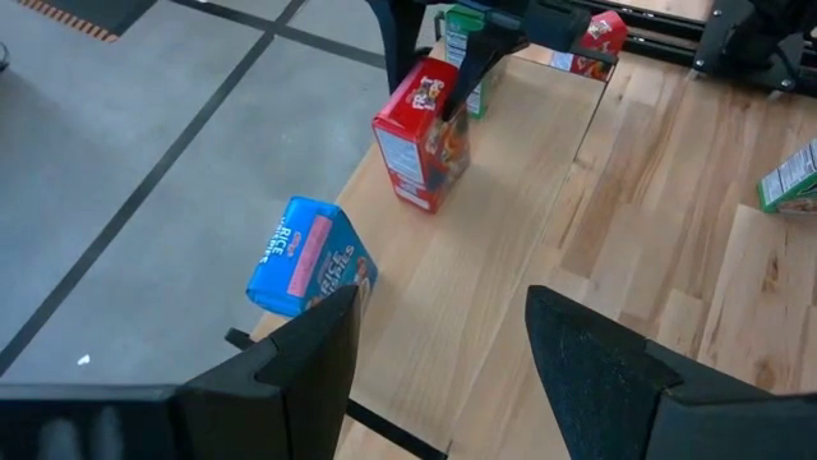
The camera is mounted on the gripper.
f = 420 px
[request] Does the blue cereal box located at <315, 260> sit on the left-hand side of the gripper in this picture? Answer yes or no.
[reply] Yes.
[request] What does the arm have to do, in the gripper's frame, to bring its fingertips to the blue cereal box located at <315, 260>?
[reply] 0.071 m left, 0.049 m down, 0.143 m forward.
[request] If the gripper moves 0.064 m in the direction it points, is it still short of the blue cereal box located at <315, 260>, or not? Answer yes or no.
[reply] Yes.
